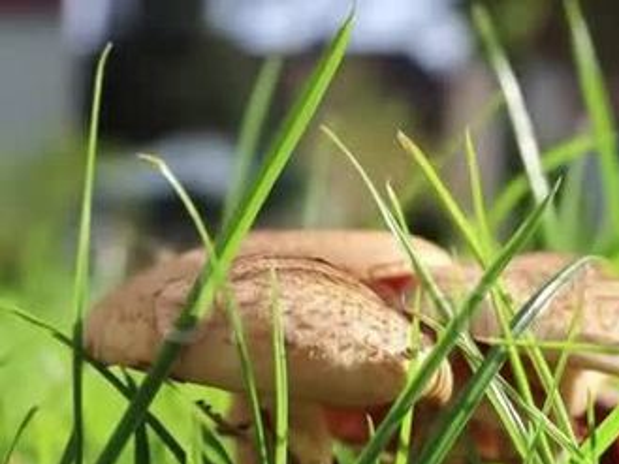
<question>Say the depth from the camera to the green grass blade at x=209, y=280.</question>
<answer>612 mm</answer>
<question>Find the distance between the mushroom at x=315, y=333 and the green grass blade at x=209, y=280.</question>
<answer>47 mm</answer>
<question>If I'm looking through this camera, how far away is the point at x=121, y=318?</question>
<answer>684 mm</answer>
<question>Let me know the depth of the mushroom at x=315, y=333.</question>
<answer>652 mm</answer>
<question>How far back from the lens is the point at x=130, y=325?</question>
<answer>679 mm</answer>
